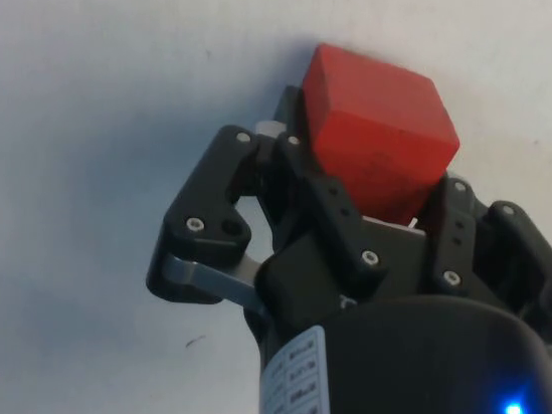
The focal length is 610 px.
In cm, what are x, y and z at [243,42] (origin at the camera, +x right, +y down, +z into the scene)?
(-1.3, -6.8, 25.4)

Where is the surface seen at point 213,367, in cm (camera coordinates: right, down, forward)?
(-4.1, 10.5, 39.8)

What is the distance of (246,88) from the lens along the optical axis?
0.879 ft

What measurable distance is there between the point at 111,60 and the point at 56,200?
0.082 meters

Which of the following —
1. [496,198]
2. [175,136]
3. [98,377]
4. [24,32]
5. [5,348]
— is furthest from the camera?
[98,377]

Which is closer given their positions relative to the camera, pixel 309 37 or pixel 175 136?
pixel 309 37

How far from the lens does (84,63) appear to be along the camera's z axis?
255mm

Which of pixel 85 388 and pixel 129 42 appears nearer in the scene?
pixel 129 42

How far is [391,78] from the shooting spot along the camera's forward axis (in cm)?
25.0

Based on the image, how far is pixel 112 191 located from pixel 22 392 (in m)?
0.185

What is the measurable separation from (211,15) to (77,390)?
0.273 metres

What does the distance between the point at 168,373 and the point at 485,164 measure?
9.31 inches

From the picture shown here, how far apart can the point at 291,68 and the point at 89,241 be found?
141mm

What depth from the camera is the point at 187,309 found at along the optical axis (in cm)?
35.9

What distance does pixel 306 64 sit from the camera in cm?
26.2

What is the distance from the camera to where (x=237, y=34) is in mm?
251

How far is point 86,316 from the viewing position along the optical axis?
35.7cm

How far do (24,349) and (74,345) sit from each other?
3.0cm

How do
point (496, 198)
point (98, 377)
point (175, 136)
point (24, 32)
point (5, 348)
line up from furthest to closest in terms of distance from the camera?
1. point (98, 377)
2. point (5, 348)
3. point (496, 198)
4. point (175, 136)
5. point (24, 32)

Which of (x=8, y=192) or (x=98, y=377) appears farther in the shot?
(x=98, y=377)

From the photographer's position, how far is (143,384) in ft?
1.328

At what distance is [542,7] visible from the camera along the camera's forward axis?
0.253 meters

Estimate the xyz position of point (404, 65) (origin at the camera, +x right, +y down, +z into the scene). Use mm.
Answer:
(56, -61, 266)
